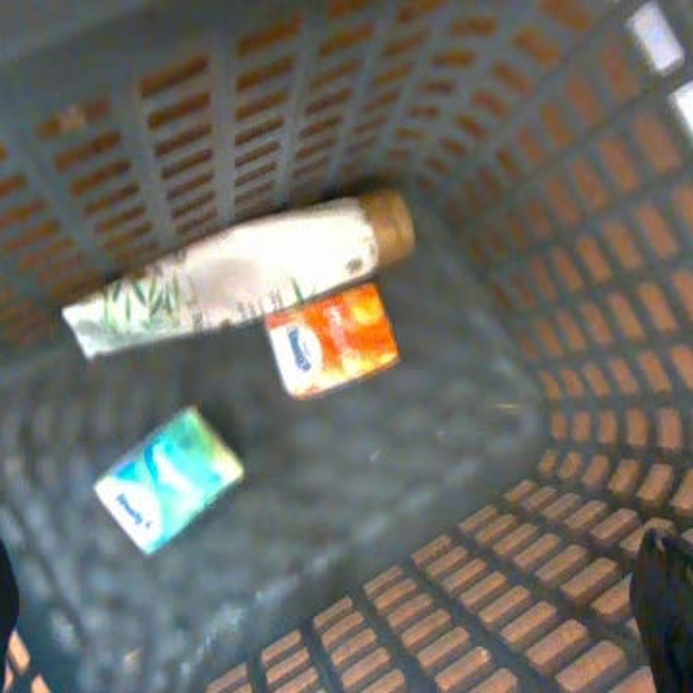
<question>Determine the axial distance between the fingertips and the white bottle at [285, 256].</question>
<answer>286 millimeters.</answer>
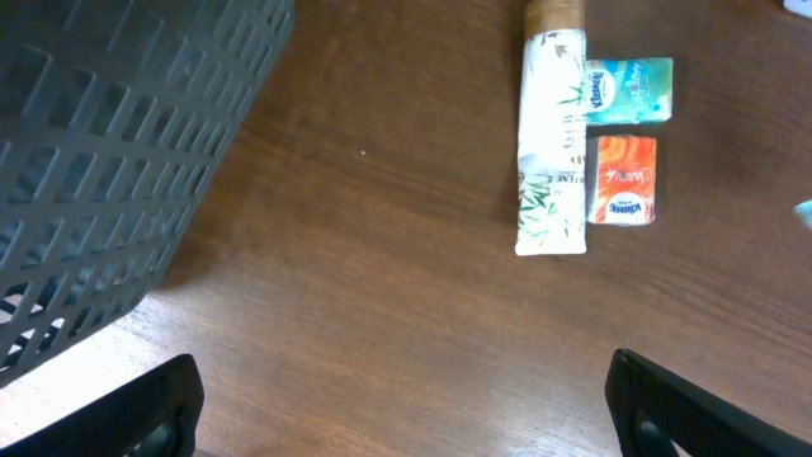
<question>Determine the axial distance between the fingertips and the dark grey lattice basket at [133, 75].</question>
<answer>141 millimeters.</answer>
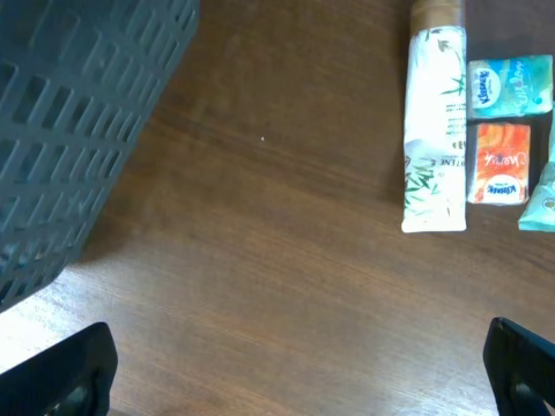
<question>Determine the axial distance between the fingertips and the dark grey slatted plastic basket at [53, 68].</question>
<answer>140 millimeters.</answer>
